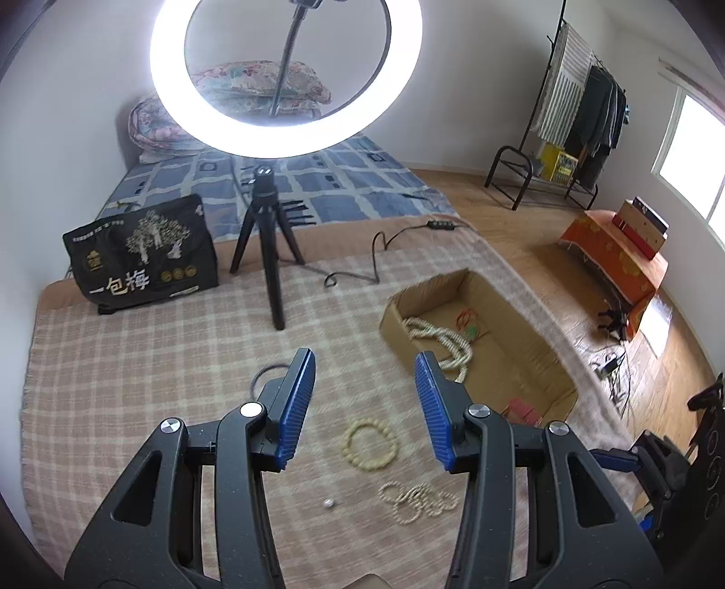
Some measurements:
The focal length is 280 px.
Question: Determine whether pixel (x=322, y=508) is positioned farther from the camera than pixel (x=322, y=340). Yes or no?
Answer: no

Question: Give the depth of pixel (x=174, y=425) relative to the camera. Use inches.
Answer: 2.4 inches

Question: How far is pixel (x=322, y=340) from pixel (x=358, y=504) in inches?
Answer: 8.2 inches

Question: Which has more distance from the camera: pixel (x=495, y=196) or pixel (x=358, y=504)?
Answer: pixel (x=495, y=196)

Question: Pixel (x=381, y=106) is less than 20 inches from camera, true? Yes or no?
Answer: yes

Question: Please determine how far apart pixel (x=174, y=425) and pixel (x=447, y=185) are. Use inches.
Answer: 73.7 inches

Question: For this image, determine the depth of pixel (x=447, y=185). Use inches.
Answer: 66.5 inches

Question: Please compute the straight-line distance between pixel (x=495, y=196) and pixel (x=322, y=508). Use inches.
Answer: 78.8 inches

